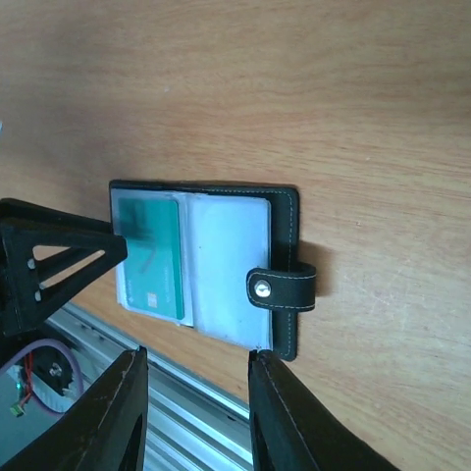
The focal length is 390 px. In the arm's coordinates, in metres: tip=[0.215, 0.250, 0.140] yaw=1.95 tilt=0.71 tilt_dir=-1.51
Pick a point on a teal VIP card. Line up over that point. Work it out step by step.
Teal VIP card: pixel (149, 221)
Where the gripper would land: (364, 251)
Offset right in the image ≈ -0.140 m
Offset up in the image ≈ -0.002 m
Image right, in the arm's axes = (cos(yaw), sin(yaw)) = (cos(1.95), sin(1.95)) = (-0.370, 0.929)
Image up, in the arm's axes = (-sin(yaw), cos(yaw)) = (-0.929, -0.370)
Move = offset right · image right + offset up · image up = -0.140 · (-0.370, 0.929) + (-0.002) · (-0.929, -0.370) = (0.054, -0.129) m
Goal = tip + move = (0.215, 0.250) + (0.054, -0.129) = (0.269, 0.121) m
Length of the move = √(0.054² + (-0.129)²) = 0.140 m
Already lined up (within 0.02 m)? 0.140 ≥ 0.02, so no
